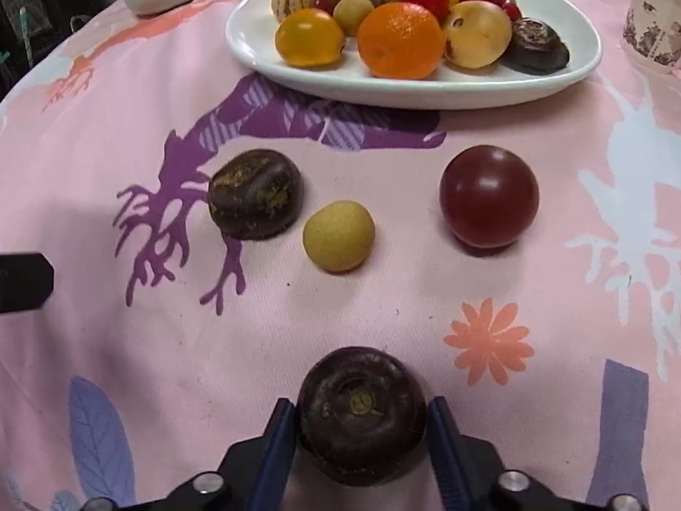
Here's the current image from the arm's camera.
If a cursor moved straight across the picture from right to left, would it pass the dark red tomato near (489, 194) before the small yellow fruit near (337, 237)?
yes
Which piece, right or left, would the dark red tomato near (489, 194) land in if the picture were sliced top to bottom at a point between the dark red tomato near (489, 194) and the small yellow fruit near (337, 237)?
right
